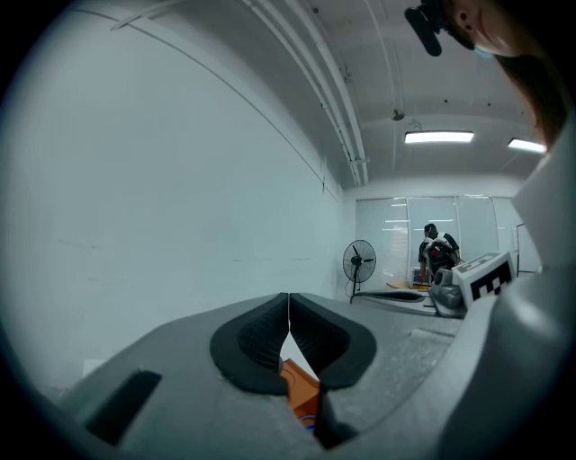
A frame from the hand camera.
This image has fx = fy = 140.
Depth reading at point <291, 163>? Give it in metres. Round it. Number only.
1.2
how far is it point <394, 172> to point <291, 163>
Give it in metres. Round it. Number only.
2.8
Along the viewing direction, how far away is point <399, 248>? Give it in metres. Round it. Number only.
2.3
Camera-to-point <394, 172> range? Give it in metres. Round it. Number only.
2.5
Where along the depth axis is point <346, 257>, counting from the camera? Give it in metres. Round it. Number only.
2.4
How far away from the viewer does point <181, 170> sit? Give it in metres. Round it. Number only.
0.5
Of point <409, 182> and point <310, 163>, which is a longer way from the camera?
point <409, 182>
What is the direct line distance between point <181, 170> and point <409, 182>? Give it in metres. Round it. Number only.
3.7
